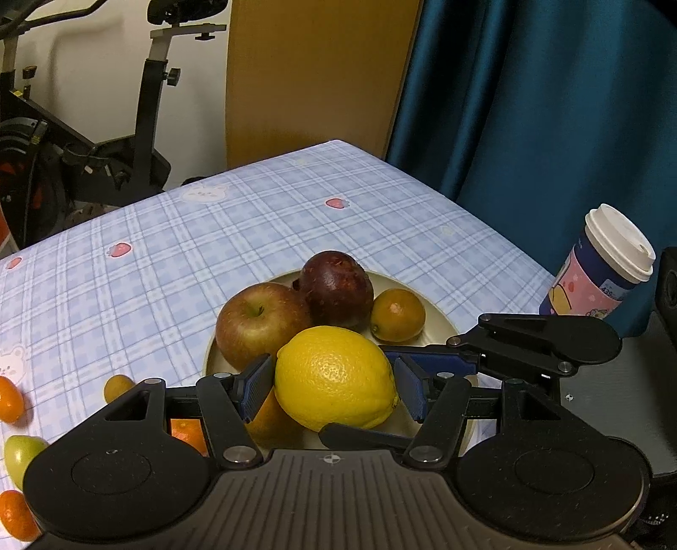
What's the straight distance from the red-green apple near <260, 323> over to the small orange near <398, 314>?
10.3 centimeters

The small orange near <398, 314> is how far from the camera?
23.1 centimeters

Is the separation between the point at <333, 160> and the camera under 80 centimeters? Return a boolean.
true

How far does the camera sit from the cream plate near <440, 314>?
25.2 centimeters

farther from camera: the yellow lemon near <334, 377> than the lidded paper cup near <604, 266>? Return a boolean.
false

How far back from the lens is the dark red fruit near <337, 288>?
21.7 centimeters

